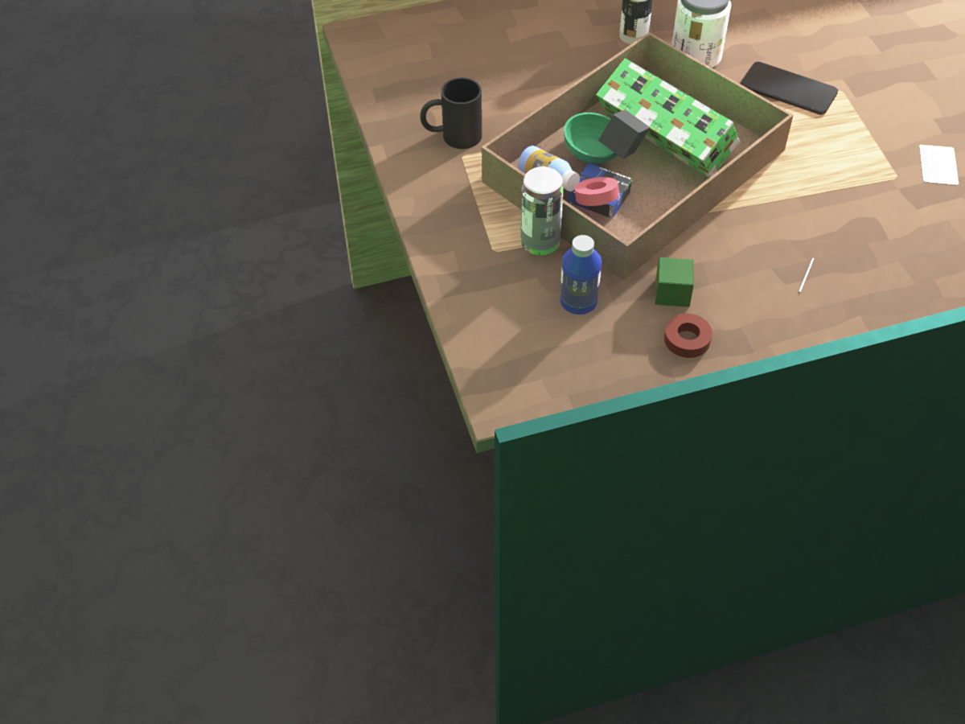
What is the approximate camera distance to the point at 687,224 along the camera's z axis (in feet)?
6.183

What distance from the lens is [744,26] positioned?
7.215 feet

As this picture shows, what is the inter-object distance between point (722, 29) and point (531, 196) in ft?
1.811

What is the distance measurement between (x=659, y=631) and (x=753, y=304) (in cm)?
57.2

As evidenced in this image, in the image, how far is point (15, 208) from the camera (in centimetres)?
295.4

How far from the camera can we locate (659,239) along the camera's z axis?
6.026ft

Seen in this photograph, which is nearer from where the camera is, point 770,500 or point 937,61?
point 770,500

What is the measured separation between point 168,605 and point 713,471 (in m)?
1.164

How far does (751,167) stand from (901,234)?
252 millimetres

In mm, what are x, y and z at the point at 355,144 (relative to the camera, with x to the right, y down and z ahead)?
(-256, -437, 2457)

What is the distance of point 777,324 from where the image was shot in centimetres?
177.4

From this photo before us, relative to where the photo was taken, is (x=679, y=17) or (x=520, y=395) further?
(x=679, y=17)

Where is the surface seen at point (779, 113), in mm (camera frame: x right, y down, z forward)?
(475, -396, 1954)

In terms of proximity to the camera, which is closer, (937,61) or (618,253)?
(618,253)

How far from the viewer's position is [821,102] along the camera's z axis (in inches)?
81.01

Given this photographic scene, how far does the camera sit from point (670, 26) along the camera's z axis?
7.227 feet

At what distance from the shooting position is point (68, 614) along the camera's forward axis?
7.524 feet
